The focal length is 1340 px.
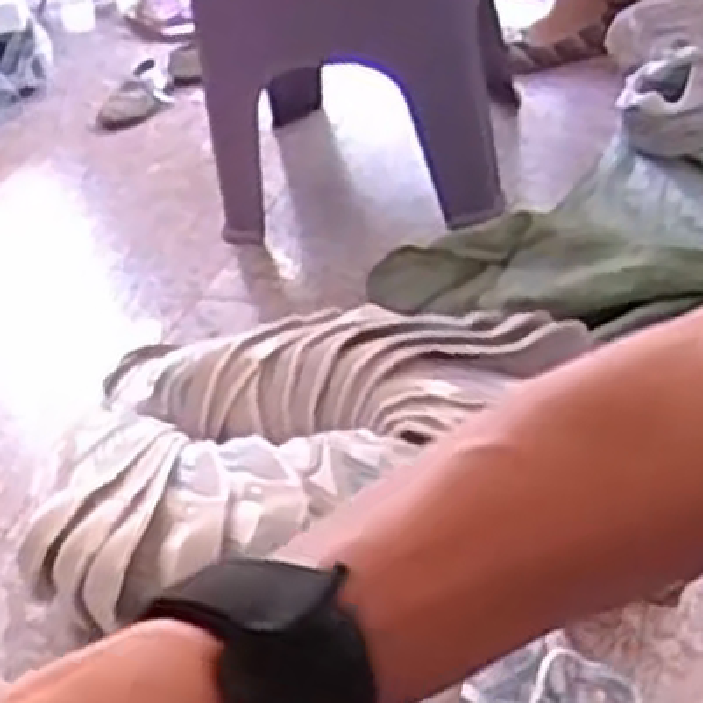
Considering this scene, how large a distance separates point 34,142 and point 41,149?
0.106 ft

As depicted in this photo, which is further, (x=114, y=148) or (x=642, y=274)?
(x=114, y=148)

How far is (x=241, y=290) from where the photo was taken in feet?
5.137

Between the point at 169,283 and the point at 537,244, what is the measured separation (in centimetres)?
47.0

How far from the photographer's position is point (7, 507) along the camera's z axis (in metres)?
1.312

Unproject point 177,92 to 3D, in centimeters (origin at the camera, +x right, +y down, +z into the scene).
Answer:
(-25.9, -38.9, 201.2)

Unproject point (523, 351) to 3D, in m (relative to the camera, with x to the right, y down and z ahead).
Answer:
(0.151, 0.000, 1.176)

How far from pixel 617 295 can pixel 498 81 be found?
0.577m

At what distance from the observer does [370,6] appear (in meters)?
1.538

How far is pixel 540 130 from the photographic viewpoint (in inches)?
71.08

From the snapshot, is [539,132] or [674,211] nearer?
[674,211]

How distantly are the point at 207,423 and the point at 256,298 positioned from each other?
38.5cm

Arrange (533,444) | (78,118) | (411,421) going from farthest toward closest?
(78,118)
(411,421)
(533,444)

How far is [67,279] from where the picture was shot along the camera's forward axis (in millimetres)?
1732

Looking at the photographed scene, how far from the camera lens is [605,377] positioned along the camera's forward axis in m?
0.345

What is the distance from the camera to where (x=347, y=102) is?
1884 millimetres

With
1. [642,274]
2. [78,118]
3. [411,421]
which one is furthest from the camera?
[78,118]

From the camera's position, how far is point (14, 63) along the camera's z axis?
2.096 metres

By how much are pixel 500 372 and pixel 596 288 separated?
236 mm

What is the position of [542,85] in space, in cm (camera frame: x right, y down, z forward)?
(26.7, -37.3, 185.4)

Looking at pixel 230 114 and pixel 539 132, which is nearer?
pixel 230 114

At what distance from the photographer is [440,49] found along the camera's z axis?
63.43 inches

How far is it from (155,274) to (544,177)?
53.4cm
